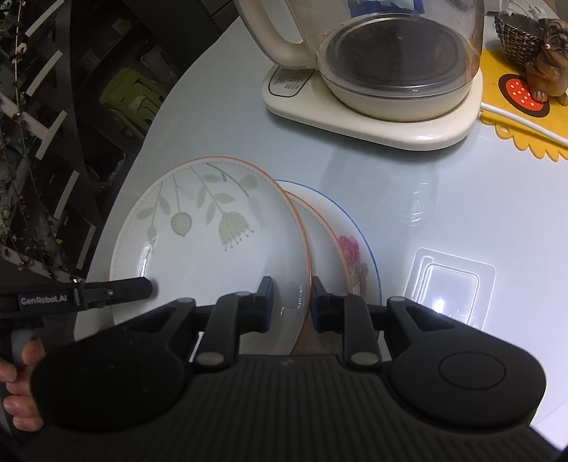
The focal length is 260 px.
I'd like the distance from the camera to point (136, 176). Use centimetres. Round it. 41 cm.
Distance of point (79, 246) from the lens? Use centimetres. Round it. 104 cm.
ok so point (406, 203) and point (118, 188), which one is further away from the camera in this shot Point (118, 188).
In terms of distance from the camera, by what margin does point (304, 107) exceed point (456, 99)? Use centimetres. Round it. 7 cm.
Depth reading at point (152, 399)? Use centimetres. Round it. 4 cm.
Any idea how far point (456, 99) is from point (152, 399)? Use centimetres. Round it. 24 cm.
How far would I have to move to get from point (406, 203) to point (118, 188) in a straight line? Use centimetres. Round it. 205 cm.
